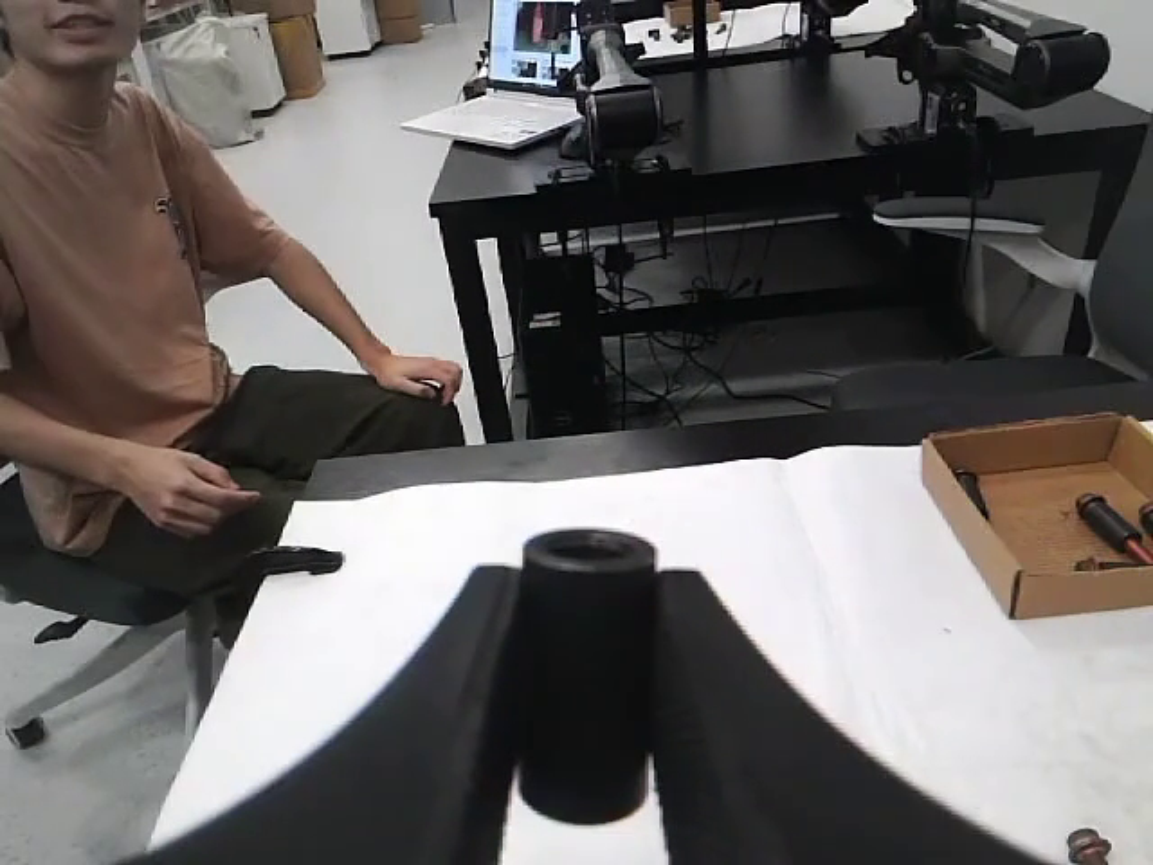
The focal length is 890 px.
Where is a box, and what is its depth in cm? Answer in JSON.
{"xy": [1009, 577], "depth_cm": 56.0}
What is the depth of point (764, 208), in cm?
146.0
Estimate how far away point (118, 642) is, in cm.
159.0
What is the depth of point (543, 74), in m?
1.819
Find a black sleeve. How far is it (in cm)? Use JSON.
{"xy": [586, 694], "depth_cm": 10.7}
